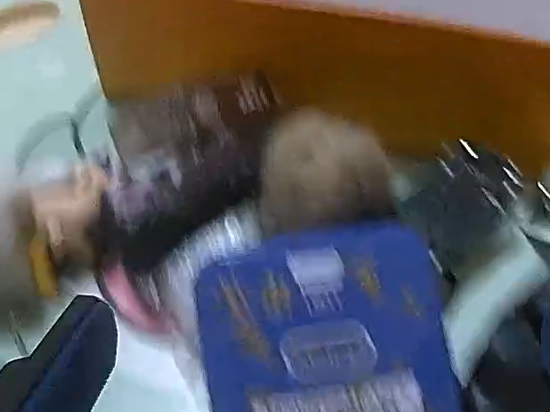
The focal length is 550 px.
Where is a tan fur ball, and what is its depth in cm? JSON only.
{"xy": [326, 170], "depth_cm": 16.0}
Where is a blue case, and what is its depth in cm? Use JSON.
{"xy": [330, 379], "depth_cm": 12.8}
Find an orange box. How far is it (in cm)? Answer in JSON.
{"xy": [419, 29], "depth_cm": 18.9}
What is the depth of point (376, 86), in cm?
21.2
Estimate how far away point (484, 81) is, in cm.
19.5
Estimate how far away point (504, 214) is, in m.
0.181
